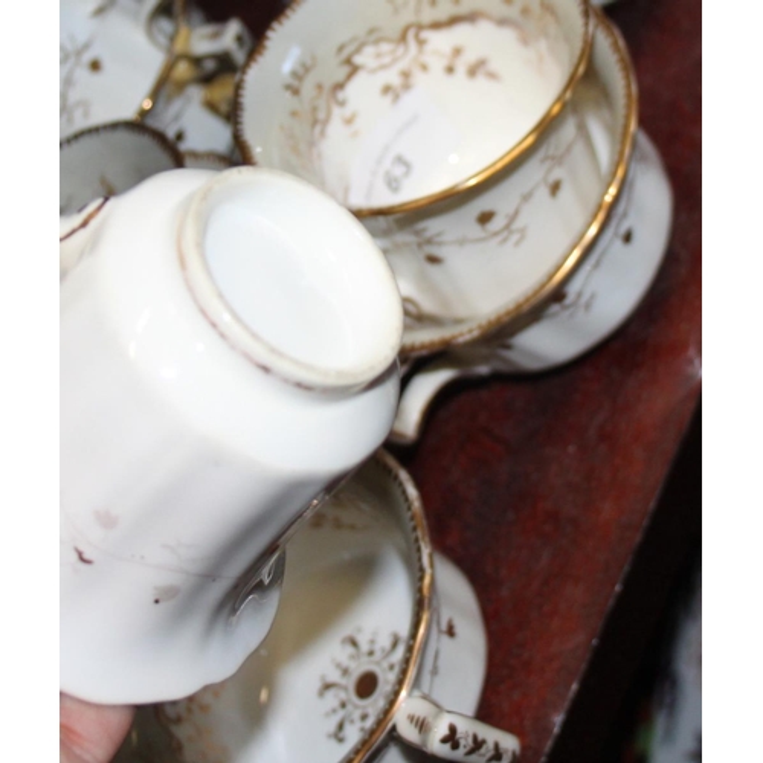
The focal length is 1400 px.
Q1. What distance separates the surface at x=380, y=287 from the white teacup @ x=206, y=414? No need to be exact.
A1. 3 centimetres

Q2. Is distance camera to the white teacup @ x=206, y=414 smaller than 30 centimetres?
A2. yes

Q3. how far away is the surface at x=118, y=391 from the camera in this shot
No need to be exact.
A3. 19 centimetres

Q4. Where along the depth axis is the surface at x=87, y=304, counting from the camera? No need to be exact.
A4. 19 centimetres

Q5. Give the depth of the surface at x=380, y=287 relative to the camera. No need to be exact.
A5. 20 centimetres

Q6. Give me the range from the camera to the surface at x=325, y=443. No need to be exact.
A6. 19 centimetres

